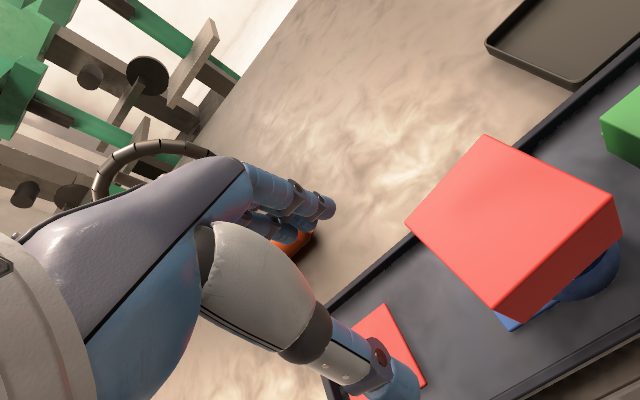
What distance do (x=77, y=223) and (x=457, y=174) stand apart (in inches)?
8.06

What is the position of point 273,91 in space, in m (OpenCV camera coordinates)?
(-0.123, -0.288, 0.844)

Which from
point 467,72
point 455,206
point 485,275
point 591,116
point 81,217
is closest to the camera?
point 81,217

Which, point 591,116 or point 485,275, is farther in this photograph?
point 591,116

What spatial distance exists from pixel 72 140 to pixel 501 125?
6079mm

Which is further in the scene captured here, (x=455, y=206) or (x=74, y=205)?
(x=74, y=205)

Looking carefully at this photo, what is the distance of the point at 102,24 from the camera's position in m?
4.090

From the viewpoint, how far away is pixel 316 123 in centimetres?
63.7

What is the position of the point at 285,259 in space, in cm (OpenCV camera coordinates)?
(-1.0, 1.6, 8.8)

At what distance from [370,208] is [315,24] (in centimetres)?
60.0

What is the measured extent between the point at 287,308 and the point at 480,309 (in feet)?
0.842

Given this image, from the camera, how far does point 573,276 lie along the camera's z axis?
19.1 cm

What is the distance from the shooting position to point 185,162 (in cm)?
114.0

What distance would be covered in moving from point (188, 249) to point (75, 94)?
5792 mm

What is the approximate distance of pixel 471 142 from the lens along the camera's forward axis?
0.382 metres

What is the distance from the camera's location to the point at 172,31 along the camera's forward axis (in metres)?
2.364

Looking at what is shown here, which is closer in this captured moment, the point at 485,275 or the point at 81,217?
the point at 81,217

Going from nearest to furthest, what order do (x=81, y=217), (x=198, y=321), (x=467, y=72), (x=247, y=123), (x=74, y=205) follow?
(x=81, y=217) < (x=467, y=72) < (x=198, y=321) < (x=247, y=123) < (x=74, y=205)

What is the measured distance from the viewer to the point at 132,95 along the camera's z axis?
9.523 feet

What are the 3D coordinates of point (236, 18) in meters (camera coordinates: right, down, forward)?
(-1.181, -2.568, 4.501)

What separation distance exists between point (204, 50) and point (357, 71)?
6.185 feet

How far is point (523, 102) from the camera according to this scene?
14.04 inches

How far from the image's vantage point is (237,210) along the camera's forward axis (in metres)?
0.101
